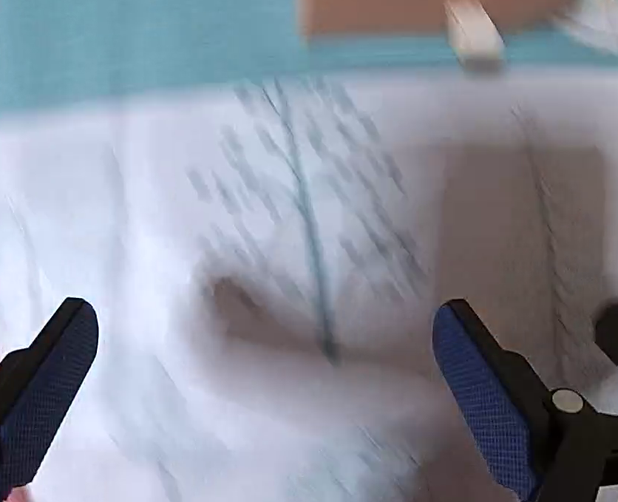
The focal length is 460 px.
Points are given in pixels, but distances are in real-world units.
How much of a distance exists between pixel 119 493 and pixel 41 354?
0.116 metres

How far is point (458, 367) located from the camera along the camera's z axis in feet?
0.334

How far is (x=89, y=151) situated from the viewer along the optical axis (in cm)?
16.5

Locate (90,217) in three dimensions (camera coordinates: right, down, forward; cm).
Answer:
(-8.5, -1.1, 16.4)

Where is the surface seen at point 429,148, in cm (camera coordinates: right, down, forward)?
(4.9, -4.0, 17.5)

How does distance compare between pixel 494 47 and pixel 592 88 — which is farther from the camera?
pixel 592 88

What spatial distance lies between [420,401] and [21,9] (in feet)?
0.825

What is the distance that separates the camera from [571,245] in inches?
7.03

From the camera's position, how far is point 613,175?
7.14 inches

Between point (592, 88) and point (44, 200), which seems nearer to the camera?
point (44, 200)

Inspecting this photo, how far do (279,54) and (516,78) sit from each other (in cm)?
10.7

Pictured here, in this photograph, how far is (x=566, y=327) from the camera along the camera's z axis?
177 millimetres

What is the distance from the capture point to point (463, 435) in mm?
173

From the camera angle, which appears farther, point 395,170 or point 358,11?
point 395,170

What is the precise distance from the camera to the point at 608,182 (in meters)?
0.181

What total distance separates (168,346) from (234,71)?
111 mm

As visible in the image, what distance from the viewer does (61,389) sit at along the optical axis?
0.086 metres

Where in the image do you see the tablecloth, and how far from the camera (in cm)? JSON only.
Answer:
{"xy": [189, 214], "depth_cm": 16.7}

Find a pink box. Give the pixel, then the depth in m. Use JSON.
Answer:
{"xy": [418, 7], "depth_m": 0.149}
